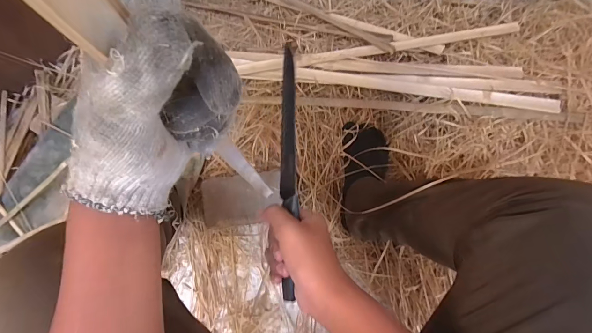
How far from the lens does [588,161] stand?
23.33 inches

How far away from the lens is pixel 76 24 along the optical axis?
0.11 metres

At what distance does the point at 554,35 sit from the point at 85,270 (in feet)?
2.75

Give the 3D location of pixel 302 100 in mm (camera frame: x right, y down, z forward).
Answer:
(15, -157, 758)

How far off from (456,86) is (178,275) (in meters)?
0.71

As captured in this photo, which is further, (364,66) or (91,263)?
(364,66)

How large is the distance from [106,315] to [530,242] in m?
0.35

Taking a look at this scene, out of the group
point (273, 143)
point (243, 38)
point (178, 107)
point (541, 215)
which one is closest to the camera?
point (178, 107)

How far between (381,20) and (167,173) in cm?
76.2

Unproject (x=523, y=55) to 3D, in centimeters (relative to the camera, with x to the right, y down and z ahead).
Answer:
(46.4, -22.7, 65.9)

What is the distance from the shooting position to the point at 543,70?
24.72 inches

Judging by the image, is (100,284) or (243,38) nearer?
(100,284)

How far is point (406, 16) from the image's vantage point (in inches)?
29.59

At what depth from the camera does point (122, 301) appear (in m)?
0.20

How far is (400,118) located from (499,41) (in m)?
0.25

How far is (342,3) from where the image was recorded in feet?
2.76

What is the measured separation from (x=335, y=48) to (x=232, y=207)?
451mm

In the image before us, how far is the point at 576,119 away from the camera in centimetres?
60.5

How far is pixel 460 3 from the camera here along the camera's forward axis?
723mm

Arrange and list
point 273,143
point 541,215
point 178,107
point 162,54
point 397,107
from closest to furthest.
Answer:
point 162,54
point 178,107
point 541,215
point 397,107
point 273,143

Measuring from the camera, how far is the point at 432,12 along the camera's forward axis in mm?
728

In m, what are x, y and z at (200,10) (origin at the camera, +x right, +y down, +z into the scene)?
(-0.298, -0.488, 0.980)

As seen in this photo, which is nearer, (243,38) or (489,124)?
(489,124)
